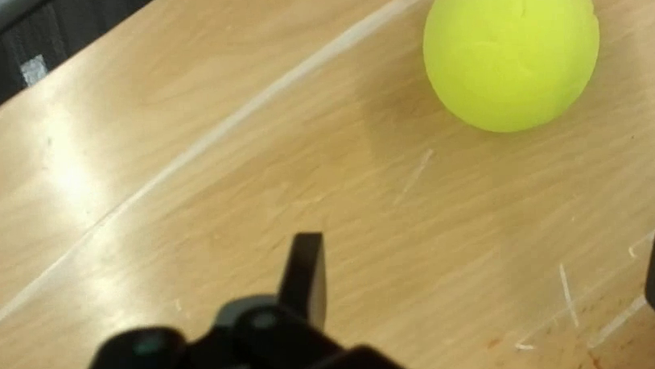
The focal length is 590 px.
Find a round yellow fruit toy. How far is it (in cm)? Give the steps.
Pixel: (510, 40)
Endpoints: (425, 70), (593, 13)
Size in the image = sqrt((593 - 425)**2 + (70 - 13)**2) = 177 px
Physical size ~ 6.0 cm
Depth = focal length * physical size / size in the image = 590 * 6.0 / 177 = 20.0 cm
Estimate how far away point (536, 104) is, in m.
0.20
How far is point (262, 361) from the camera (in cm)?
10.2
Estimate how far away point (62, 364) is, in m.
0.26
